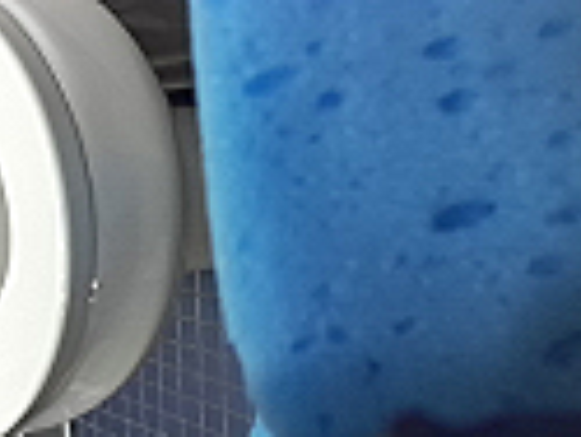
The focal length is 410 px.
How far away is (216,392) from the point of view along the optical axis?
74.8 centimetres

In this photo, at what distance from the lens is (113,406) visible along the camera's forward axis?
0.902m

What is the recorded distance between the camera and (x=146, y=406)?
853mm

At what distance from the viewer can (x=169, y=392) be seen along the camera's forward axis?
81.3cm

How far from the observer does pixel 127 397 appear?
34.46 inches

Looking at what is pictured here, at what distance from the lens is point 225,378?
0.734 meters

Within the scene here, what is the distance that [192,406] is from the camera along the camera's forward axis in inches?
30.77

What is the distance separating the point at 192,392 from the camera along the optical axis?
0.777 metres
